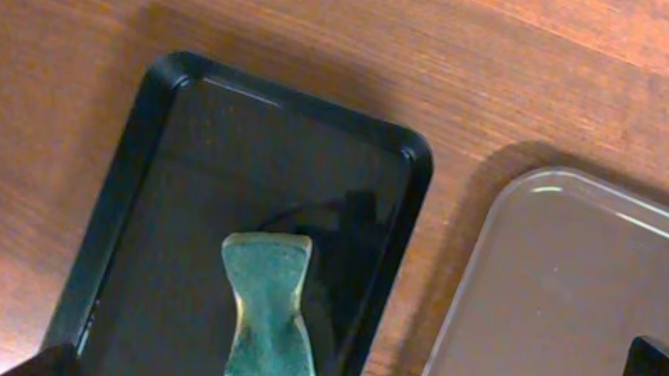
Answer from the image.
From where the picture was taken, the spot at (472,164) is about 37 centimeters away.
The Euclidean distance from the spot at (480,363) to the spot at (620,154) measures 17 centimeters.
The spot at (489,370) lies at roughly 36 centimeters from the camera.
Along the camera's viewing axis, the spot at (352,243) is 37 centimeters out.
The camera is separated from the spot at (620,154) by 37 centimeters.
The spot at (416,230) lies at roughly 37 centimeters from the camera.
The real-world distance between the spot at (565,59) and the spot at (489,370) is approximately 22 centimeters.
